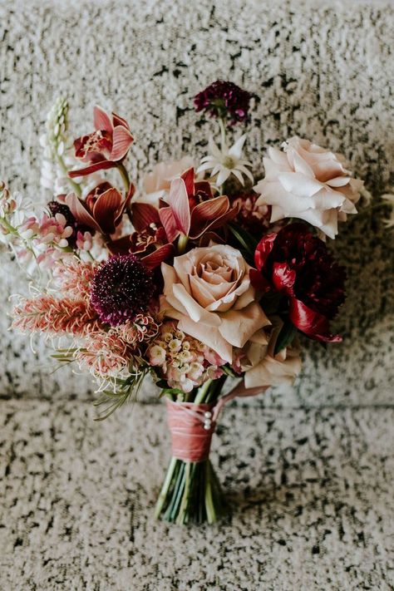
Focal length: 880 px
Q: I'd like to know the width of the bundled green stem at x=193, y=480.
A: 5.6 centimeters
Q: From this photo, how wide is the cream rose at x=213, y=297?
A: 9.5 centimeters
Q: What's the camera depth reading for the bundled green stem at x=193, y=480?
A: 90.8 centimeters
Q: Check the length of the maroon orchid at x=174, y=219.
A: 11.1 centimeters
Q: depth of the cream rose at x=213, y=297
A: 77.0 centimeters
